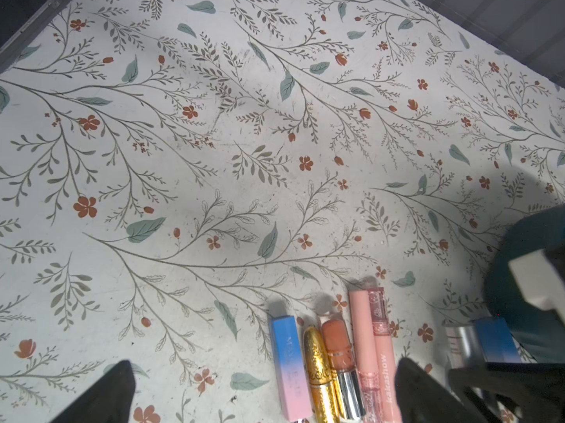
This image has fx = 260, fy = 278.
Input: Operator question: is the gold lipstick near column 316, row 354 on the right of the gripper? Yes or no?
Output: Yes
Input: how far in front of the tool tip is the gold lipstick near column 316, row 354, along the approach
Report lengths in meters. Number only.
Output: 0.084
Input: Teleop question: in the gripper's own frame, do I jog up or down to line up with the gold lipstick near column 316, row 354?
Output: down
